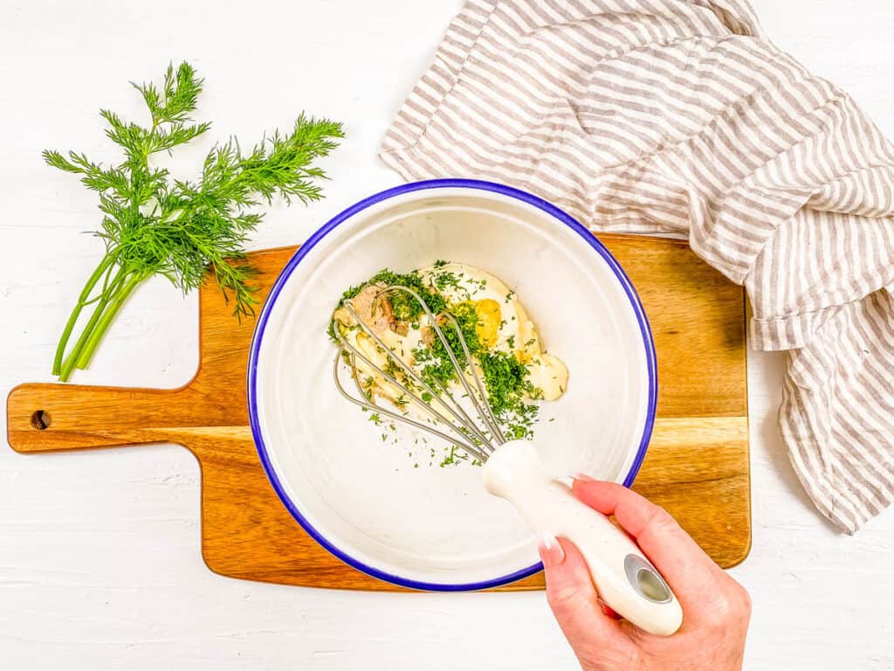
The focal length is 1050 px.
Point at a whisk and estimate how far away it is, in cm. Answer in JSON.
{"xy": [510, 465], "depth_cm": 56.5}
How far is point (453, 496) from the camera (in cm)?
67.3
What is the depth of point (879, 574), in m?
0.732
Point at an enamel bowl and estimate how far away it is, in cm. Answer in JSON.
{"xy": [387, 473], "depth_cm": 67.8}
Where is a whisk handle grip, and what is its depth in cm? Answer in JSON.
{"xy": [588, 536], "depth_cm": 52.7}
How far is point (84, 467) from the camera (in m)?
0.741
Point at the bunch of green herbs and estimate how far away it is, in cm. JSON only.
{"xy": [182, 205], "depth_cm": 68.4}
